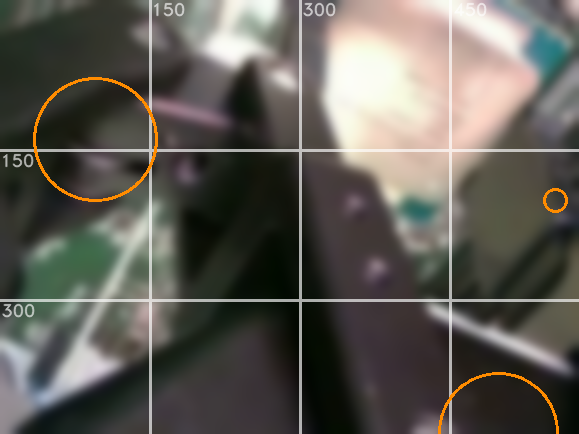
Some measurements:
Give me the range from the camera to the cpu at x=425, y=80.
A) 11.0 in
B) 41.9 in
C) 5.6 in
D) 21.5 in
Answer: C)
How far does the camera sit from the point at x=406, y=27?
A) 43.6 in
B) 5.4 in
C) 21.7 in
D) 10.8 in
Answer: B)
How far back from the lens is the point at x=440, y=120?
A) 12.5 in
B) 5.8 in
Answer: B)
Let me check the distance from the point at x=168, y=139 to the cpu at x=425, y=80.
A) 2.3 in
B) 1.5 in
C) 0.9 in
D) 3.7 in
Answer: A)
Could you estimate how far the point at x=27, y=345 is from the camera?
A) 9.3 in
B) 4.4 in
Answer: A)
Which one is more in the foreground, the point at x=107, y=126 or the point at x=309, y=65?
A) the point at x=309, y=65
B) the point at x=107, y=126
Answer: B)
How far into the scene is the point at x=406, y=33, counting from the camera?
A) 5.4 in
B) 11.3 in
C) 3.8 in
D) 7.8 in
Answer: A)
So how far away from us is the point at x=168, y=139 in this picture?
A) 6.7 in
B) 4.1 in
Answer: B)
